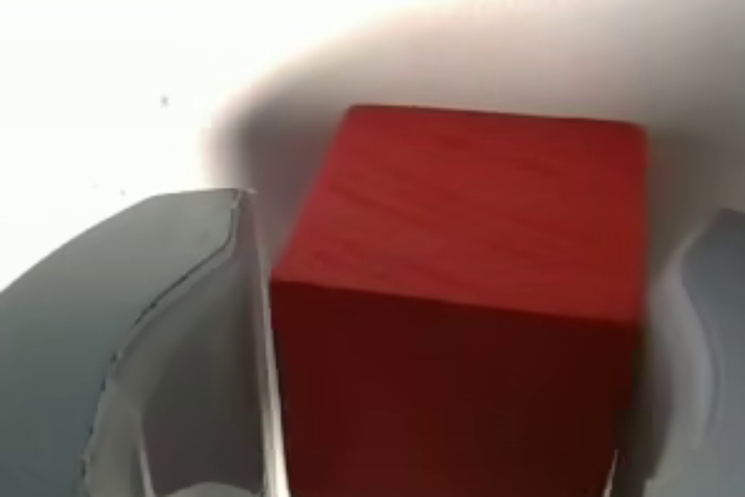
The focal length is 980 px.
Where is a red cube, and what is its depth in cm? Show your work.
Position in the image: (465, 317)
Endpoints: (272, 314), (637, 341)
Size in the image = sqrt((637 - 272)^2 + (341 - 314)^2) = 366 px
Physical size ≈ 3.8 cm
Distance from the camera = focal length * physical size / size in the image = 980 * 3.8 / 366 = 10.2 cm
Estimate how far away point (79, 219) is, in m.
0.17
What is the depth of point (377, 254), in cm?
10.8
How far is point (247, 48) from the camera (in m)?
0.14
